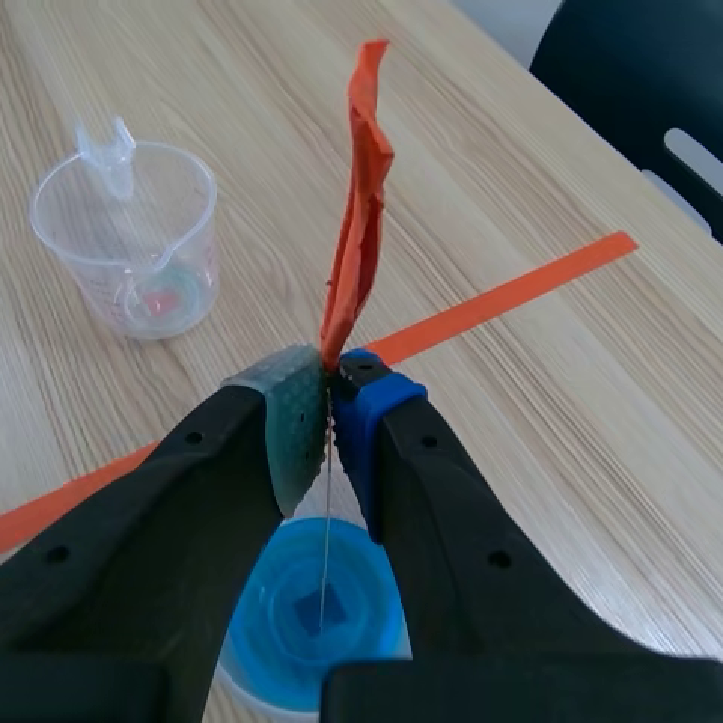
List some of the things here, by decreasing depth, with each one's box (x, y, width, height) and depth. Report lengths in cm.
- clear plastic cup: [30, 119, 188, 220], 35.9 cm
- blue cup: [217, 518, 193, 202], 26.7 cm

